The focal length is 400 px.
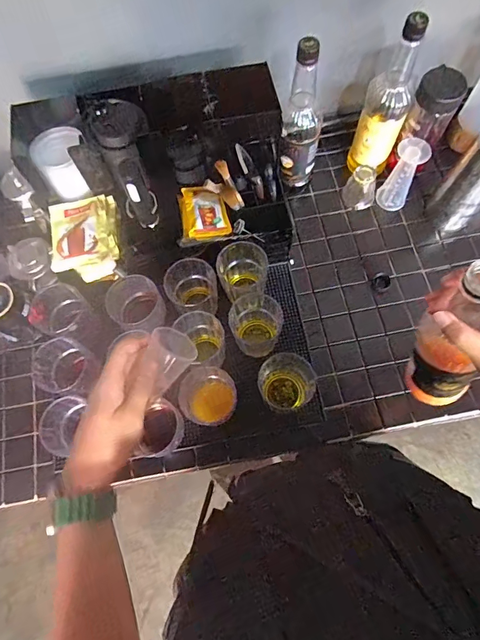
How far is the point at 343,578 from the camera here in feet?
1.329

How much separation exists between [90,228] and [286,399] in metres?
0.418

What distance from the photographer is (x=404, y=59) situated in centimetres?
60.4

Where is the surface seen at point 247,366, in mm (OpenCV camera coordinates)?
(12, 76, 662)

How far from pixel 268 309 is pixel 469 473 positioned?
3.937 feet

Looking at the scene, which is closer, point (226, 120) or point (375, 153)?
point (226, 120)

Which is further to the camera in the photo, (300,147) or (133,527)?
(133,527)

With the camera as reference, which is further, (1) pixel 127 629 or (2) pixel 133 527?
(2) pixel 133 527

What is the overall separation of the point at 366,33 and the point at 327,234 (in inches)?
15.13

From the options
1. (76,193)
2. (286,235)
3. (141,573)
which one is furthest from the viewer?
(141,573)

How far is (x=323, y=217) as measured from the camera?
30.39 inches

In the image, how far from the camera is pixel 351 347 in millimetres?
685

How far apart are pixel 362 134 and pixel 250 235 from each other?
277 mm

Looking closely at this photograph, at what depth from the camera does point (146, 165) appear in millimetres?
653

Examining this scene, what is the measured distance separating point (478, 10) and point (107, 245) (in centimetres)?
71.9

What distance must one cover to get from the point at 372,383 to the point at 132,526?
108.2 centimetres

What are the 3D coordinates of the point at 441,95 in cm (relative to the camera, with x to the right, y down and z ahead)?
(32.4, -36.1, 64.9)

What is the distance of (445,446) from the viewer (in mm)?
1454

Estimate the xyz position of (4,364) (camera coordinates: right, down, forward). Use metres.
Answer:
(-0.411, 0.078, 0.704)

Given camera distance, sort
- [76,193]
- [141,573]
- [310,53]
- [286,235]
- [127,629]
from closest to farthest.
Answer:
[127,629] → [310,53] → [76,193] → [286,235] → [141,573]

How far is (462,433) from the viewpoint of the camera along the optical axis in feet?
4.721

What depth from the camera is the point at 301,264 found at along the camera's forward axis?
0.738 m

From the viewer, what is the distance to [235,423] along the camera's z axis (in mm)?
645
